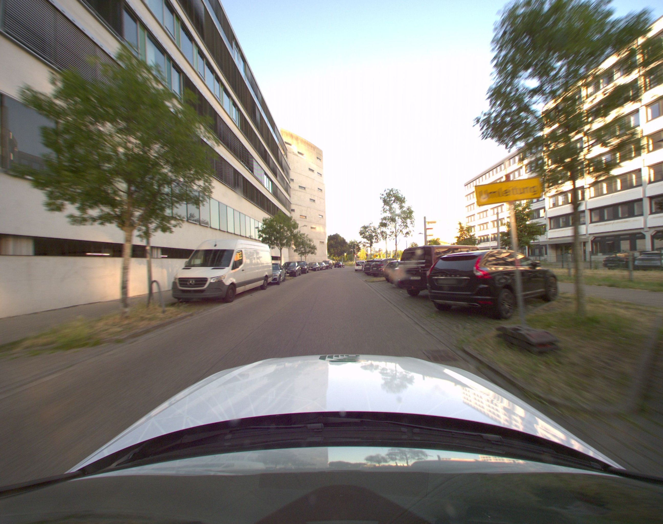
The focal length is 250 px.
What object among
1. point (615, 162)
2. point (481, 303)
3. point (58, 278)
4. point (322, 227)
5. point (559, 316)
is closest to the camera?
point (615, 162)

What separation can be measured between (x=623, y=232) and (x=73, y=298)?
153 ft

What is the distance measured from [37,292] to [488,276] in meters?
12.8

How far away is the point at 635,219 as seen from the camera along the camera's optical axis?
26.9 m

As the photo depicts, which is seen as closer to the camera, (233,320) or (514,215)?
(233,320)

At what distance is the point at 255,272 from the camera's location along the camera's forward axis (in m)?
12.2

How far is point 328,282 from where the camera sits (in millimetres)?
17768

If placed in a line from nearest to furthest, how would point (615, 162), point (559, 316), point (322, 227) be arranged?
1. point (615, 162)
2. point (559, 316)
3. point (322, 227)

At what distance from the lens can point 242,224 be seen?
24091 millimetres

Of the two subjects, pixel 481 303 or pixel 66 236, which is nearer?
pixel 481 303

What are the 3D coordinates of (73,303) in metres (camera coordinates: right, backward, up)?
(-9.15, -8.64, -1.46)

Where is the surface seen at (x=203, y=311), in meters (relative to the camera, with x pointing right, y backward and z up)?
(-4.08, -7.62, -1.55)

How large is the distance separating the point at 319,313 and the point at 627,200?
39.5 metres

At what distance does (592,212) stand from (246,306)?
43.4 meters

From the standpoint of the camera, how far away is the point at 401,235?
19.7 m

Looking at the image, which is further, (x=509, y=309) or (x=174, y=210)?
(x=174, y=210)

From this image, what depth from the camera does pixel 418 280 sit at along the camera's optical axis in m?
9.12

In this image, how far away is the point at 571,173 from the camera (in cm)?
505

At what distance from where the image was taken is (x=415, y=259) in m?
9.15

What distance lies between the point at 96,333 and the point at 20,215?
231 inches

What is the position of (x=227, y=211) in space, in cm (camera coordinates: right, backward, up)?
(-913, -2083, 408)

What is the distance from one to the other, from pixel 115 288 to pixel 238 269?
17.2 feet

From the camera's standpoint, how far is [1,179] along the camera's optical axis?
6905 millimetres
